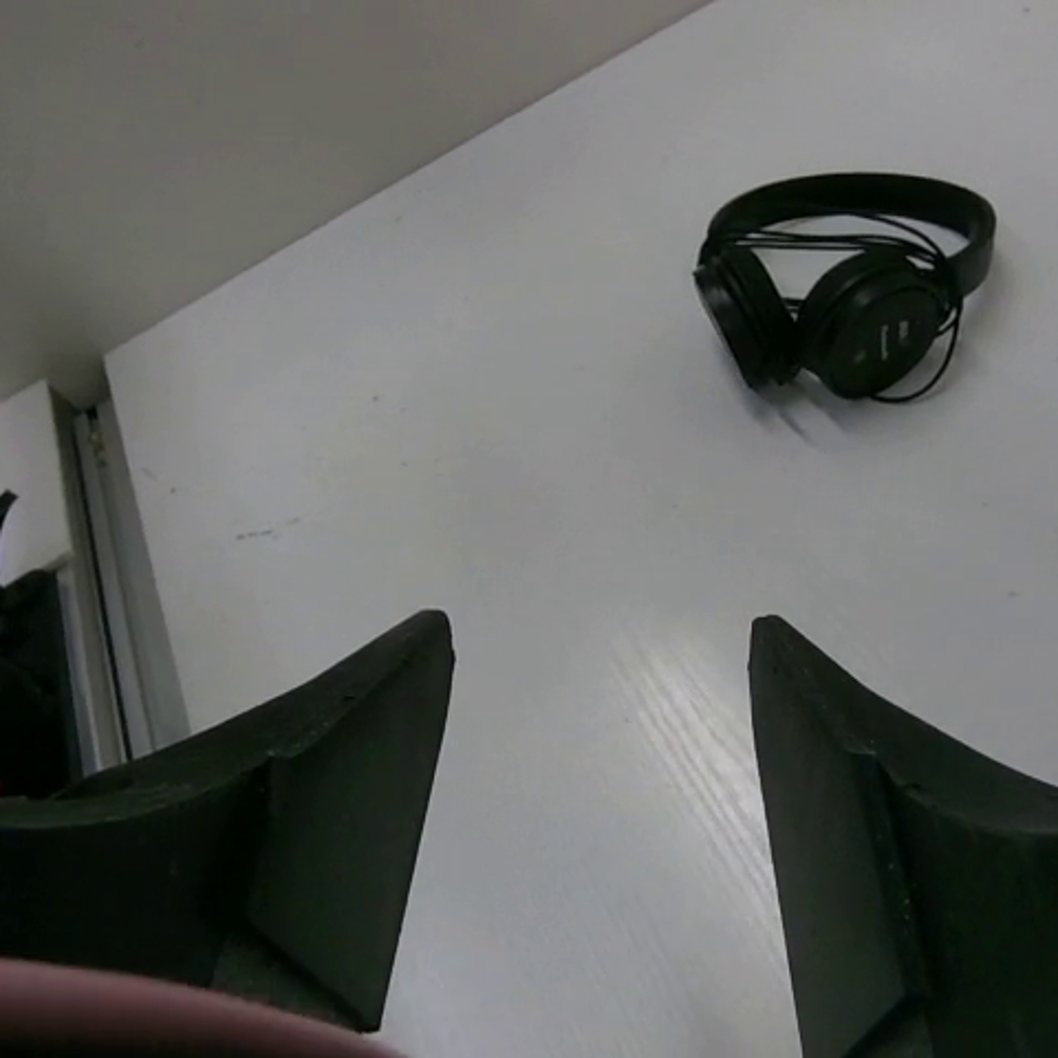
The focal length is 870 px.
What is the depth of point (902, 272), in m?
0.390
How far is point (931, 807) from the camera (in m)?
0.069
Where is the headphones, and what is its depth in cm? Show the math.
Pixel: (887, 303)
Edge pixels: (697, 269), (965, 295)
Span in the image = √((965 - 697)² + (295 - 269)²) = 269 px
Real span ≈ 12.8 cm
Depth = focal length · real span / span in the image = 870 · 12.8 / 269 = 41.4 cm
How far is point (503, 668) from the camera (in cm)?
40.1
